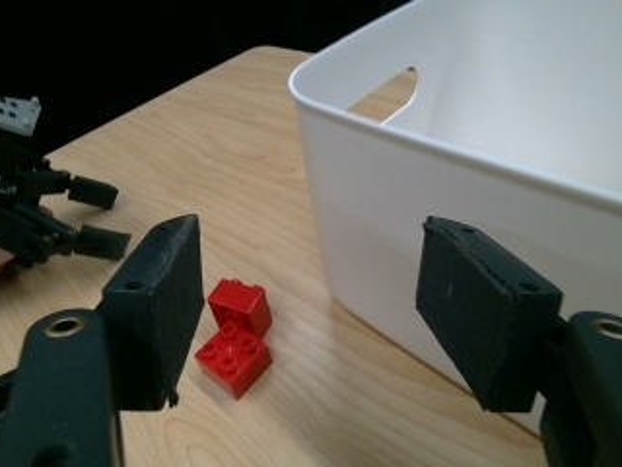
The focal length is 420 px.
Quick sanity check: pixel (521,162) more than 200 mm out from the camera? (yes/no)
Answer: Yes.
Where along the depth axis is the red bricks @ (238,337), counting from the camera in mm? A rough figure will do.
Answer: 246
Where in the image can you see any bin wall?
Answer: (451,185)
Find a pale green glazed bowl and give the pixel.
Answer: Not in frame.
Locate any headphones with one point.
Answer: No headphones visible.
Tell me: pixel (547,154) or pixel (263,86), which is nearer the camera?
Answer: pixel (547,154)
